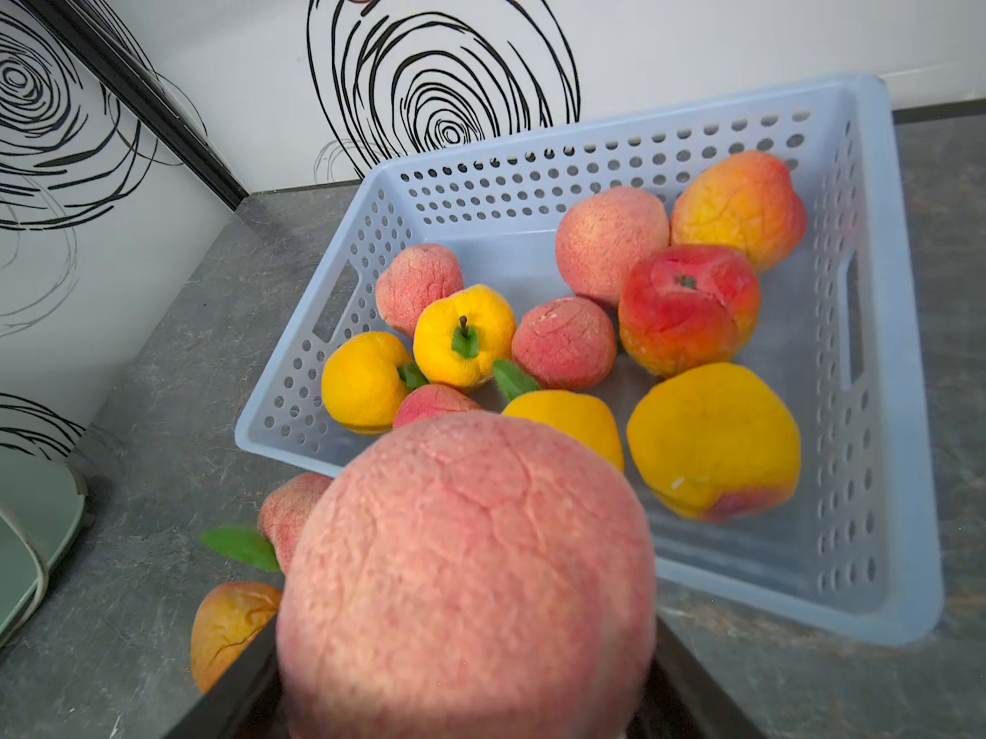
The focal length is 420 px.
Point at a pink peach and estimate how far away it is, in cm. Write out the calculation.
Position in the image: (565, 347)
Opposite edges: (512, 352), (615, 336)
Apparent span = sqrt((615 - 512)^2 + (352 - 336)^2) = 104 px
Physical span ≈ 6.1 cm
Depth = focal length * physical span / apparent span = 420 * 6.1 / 104 = 24.6 cm
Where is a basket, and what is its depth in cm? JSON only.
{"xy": [833, 561], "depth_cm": 17.0}
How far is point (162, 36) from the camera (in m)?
0.530
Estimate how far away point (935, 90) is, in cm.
29.6
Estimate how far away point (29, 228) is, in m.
0.526
